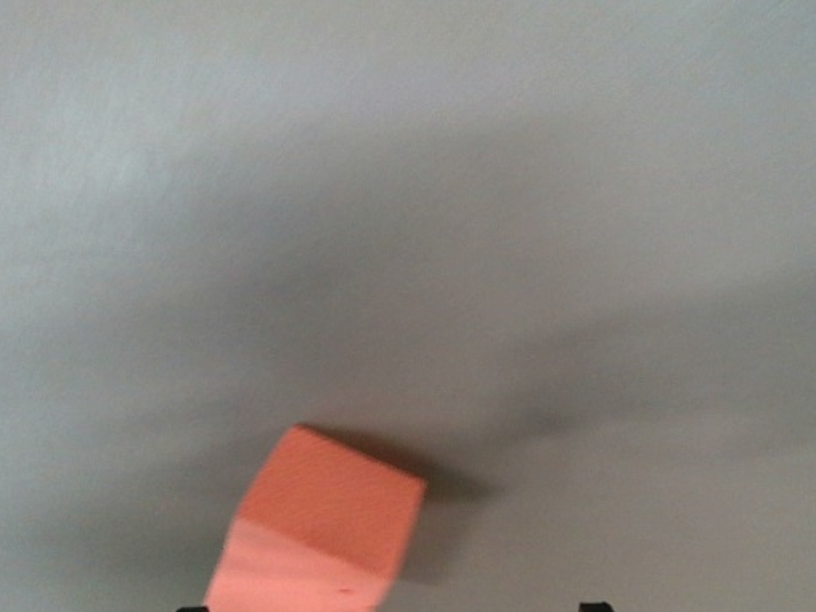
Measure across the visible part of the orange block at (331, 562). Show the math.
Physical size ≈ 5.8 cm
Edges: (233, 518), (388, 588)
Size in the image = √((388 - 233)² + (588 - 518)²) = 170 px
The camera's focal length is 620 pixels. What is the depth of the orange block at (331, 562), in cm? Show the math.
Distance = focal length × physical size / size in the image = 620 × 5.8 / 170 = 21.2 cm
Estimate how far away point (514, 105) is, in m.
0.19
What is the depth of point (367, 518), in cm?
22.8
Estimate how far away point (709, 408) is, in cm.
22.5
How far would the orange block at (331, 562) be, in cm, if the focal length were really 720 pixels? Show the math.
Distance = focal length × physical size / size in the image = 720 × 5.8 / 170 = 24.6 cm
